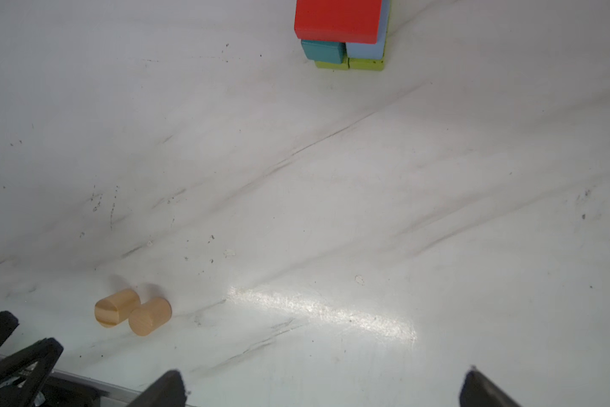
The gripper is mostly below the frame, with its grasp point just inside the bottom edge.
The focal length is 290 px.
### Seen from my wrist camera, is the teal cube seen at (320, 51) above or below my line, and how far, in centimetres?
up by 10.1 cm

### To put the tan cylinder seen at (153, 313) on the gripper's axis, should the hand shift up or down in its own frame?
down

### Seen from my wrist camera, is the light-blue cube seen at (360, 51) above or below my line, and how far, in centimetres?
up by 10.1 cm

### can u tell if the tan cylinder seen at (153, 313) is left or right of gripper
left

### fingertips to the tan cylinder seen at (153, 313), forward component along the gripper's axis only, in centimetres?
16.9 cm

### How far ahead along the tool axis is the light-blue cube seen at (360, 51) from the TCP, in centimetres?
19.8 cm

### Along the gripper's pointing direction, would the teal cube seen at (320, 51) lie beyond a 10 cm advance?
yes

